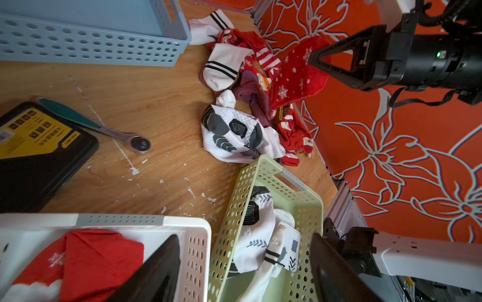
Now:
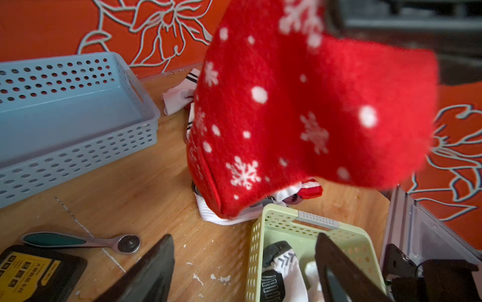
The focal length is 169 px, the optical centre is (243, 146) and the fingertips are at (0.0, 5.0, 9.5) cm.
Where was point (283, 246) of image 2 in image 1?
[264, 189]
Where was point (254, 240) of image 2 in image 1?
[242, 178]
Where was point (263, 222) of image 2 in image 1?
[258, 165]
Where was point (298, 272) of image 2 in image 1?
[272, 208]
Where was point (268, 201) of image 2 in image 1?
[258, 156]
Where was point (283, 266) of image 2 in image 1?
[261, 202]
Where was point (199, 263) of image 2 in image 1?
[194, 182]
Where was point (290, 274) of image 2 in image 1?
[265, 208]
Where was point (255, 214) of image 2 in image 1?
[247, 160]
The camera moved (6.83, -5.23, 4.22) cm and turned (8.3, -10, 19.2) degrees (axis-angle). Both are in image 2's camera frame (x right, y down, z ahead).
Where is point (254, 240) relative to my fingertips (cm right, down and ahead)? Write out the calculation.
Same point in image 1: (242, 178)
Lens distortion: small, but non-square pixels can throw off triangulation
Estimated depth ≈ 29.3 cm
Right of the camera ≈ 1.8 cm
Down from the camera ≈ 15.3 cm
From the fingertips = (right, down, depth) - fingertips = (1.8, 15.3, 29.3) - (0.0, 5.0, 9.5) = (1.8, 10.3, 19.8) cm
Is that point where the fingertips would close? no
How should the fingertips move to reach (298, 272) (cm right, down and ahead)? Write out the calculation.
Same point in image 1: (272, 208)
Lens distortion: small
Corrected for the turn = (272, 208) rotated by (-8.3, 10, -19.2) degrees = (332, 222)
Parallax in y = 222 - 272 = -50 px
Pixels from centre = 222 - 146 = 76 px
Depth = (focal length * move down - pixels from centre * move ahead) / parallax = (169 * (-5.23) - 76 * 4.22) / (-50) = (-883.87 - 320.72) / (-50) = -1204.59 / (-50) = 24.1 cm
Right of the camera ≈ 7.8 cm
Down from the camera ≈ 16.9 cm
From the fingertips = (right, down, depth) - fingertips = (7.8, 16.9, 24.1) - (0.0, 5.0, 9.5) = (7.8, 11.9, 14.6) cm
Is that point where the fingertips would close? no
